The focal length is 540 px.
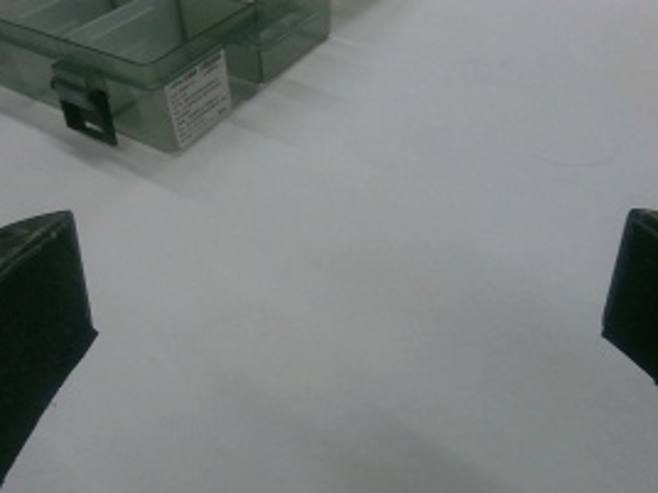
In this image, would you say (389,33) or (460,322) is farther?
(389,33)

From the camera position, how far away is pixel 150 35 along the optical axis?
0.241 meters

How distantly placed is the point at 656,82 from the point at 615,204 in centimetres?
9.5

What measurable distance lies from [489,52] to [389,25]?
0.196 feet

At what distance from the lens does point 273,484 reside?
0.130 meters

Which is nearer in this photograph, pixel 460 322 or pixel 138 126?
pixel 460 322

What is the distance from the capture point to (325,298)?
17.0 cm

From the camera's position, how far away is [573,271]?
175mm

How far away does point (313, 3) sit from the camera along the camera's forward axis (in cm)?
25.9

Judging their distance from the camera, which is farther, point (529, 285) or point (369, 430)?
point (529, 285)

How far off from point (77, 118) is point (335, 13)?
0.167 meters

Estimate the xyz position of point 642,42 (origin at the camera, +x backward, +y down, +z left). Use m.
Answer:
(-0.276, -0.104, -0.160)

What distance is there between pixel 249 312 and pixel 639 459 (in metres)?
0.111

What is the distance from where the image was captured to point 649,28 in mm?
287

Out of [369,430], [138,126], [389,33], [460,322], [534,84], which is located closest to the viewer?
[369,430]

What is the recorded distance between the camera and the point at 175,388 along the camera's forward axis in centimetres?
14.9

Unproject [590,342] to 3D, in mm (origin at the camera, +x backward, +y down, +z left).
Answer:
(-157, 28, -75)

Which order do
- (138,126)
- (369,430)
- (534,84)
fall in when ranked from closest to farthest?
(369,430) < (138,126) < (534,84)

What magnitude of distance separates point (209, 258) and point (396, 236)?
0.065m

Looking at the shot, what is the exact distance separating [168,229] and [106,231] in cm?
2.2

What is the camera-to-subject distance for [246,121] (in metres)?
0.238

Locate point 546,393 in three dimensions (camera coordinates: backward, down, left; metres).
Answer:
(-0.146, 0.040, -0.058)

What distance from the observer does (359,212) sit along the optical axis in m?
0.197
